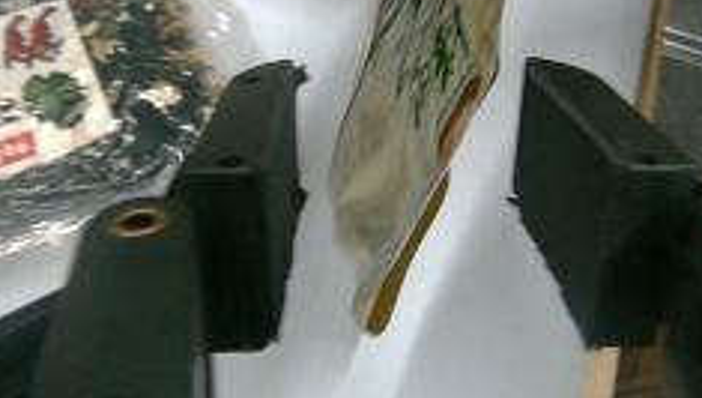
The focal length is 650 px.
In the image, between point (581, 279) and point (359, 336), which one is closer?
point (581, 279)

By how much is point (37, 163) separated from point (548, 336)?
0.23 metres

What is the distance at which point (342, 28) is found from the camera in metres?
0.37

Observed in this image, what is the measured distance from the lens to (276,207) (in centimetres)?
8.7

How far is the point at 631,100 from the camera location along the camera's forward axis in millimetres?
350

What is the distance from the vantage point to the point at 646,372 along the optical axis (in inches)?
10.87

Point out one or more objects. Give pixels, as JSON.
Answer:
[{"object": "packet", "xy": [422, 85]}]

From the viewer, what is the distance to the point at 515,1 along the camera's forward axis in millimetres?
387

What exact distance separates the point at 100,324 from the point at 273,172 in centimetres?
3.0

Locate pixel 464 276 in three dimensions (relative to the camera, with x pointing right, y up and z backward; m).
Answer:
(0.050, -0.034, -0.289)

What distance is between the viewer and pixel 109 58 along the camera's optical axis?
310 millimetres

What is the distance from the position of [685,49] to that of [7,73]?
1429 mm

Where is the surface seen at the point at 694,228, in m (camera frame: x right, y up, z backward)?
(0.040, -0.003, -0.076)

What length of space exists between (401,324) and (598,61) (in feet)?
0.65

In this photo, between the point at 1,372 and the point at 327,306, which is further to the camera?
the point at 327,306

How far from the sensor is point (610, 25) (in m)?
0.38

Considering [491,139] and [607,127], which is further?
[491,139]

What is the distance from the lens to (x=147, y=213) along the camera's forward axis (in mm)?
79
